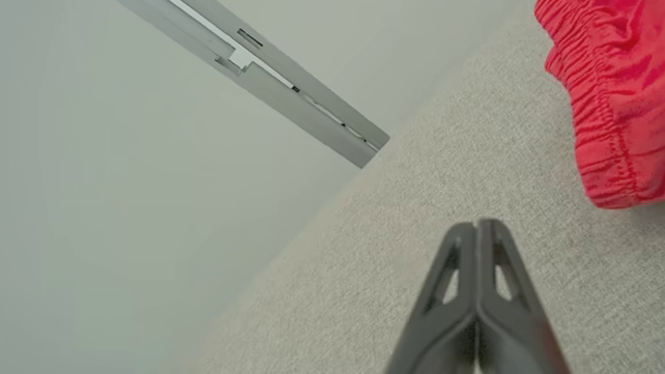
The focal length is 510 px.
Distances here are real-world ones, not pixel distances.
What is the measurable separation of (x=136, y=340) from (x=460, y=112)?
863 millimetres

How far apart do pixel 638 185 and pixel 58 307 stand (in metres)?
1.018

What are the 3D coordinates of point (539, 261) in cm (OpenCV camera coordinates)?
(8.9, 3.3, 20.9)

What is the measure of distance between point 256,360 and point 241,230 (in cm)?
50.7

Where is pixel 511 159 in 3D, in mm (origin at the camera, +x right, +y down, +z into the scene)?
(97, -15, 267)

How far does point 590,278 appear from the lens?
182 millimetres

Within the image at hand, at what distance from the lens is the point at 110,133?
2.660ft

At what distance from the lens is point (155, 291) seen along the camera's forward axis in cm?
96.2

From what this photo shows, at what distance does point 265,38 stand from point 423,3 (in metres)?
0.220

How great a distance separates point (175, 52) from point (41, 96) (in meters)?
0.190

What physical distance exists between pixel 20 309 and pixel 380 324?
35.19 inches

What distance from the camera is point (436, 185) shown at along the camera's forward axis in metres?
0.319

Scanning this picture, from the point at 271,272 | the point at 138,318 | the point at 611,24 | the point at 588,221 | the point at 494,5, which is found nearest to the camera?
the point at 611,24

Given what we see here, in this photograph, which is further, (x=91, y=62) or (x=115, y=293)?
(x=115, y=293)

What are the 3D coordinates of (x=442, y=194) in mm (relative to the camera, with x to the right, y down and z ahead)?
(66, 5, 306)

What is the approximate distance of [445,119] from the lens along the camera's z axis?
1.217 feet

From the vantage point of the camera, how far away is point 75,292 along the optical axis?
3.163 feet

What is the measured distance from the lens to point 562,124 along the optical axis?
246mm

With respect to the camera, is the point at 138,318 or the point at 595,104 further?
the point at 138,318

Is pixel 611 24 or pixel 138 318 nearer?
pixel 611 24

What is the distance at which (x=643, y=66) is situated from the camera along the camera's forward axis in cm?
15.1

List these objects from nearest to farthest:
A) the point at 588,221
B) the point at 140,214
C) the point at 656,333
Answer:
1. the point at 656,333
2. the point at 588,221
3. the point at 140,214

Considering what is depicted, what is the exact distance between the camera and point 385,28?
71.9 centimetres
